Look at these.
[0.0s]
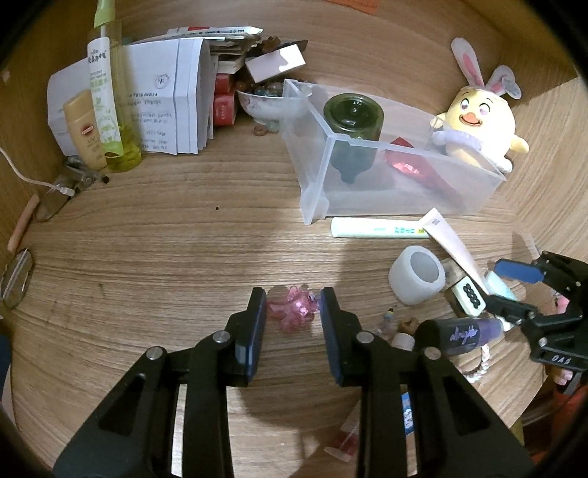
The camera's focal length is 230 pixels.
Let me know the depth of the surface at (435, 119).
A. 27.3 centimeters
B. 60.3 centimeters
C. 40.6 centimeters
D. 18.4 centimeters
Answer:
A. 27.3 centimeters
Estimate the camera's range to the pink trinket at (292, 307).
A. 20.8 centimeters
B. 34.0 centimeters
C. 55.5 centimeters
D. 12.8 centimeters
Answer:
D. 12.8 centimeters
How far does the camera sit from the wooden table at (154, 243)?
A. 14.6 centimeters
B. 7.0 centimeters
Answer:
A. 14.6 centimeters
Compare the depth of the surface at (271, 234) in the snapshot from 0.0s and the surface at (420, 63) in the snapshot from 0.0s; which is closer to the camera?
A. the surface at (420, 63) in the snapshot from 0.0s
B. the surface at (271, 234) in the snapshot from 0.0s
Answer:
B. the surface at (271, 234) in the snapshot from 0.0s
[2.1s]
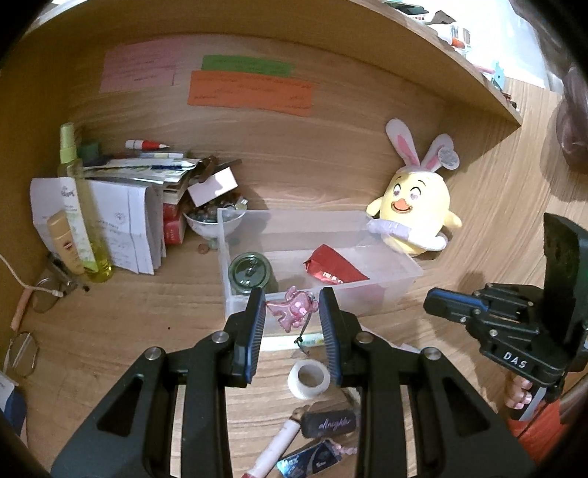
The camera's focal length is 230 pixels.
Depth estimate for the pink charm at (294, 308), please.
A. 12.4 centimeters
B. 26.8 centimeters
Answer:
A. 12.4 centimeters
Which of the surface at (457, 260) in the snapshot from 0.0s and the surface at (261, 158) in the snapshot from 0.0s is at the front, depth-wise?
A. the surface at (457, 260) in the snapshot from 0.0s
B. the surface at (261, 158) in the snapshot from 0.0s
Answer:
A. the surface at (457, 260) in the snapshot from 0.0s
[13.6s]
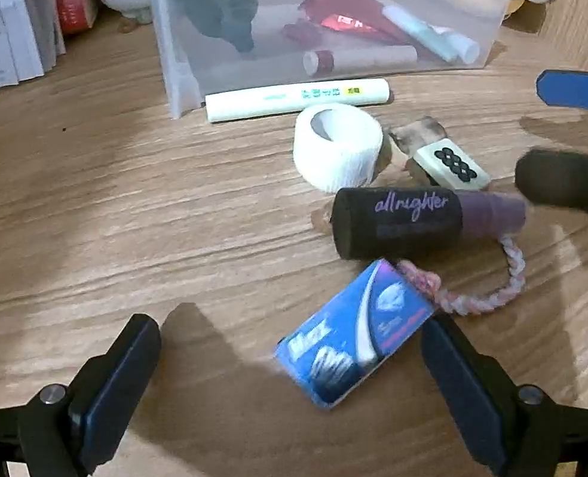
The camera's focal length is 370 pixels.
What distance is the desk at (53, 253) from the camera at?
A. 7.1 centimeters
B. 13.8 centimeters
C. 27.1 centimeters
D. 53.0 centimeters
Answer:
B. 13.8 centimeters
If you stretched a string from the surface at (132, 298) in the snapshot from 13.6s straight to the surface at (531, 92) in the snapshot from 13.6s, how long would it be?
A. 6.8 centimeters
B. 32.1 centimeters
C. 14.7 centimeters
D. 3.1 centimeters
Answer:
B. 32.1 centimeters
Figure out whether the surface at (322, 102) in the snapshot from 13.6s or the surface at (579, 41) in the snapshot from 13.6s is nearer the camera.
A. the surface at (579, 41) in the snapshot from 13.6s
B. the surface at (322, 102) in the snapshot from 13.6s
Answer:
B. the surface at (322, 102) in the snapshot from 13.6s
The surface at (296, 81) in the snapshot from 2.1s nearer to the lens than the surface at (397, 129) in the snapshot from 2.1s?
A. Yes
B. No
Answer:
A. Yes
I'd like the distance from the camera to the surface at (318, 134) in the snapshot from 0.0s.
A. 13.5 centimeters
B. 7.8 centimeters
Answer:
A. 13.5 centimeters
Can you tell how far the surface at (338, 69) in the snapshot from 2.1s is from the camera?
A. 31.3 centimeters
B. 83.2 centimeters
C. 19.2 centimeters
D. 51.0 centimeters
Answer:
A. 31.3 centimeters
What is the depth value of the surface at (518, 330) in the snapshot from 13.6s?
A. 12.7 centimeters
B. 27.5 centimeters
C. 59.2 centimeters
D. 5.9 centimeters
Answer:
A. 12.7 centimeters
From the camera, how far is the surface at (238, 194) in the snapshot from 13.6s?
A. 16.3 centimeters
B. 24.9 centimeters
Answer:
A. 16.3 centimeters
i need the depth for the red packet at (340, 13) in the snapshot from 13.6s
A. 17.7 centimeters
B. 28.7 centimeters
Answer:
A. 17.7 centimeters
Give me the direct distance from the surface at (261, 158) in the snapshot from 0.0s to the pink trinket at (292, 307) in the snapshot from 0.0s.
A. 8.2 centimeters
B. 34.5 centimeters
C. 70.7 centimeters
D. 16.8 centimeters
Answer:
D. 16.8 centimeters
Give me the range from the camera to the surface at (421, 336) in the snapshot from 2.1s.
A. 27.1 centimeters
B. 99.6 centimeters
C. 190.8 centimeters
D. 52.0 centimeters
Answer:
A. 27.1 centimeters
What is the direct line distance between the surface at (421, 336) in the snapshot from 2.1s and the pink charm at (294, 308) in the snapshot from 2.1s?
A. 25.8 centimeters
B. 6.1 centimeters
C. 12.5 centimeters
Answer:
A. 25.8 centimeters
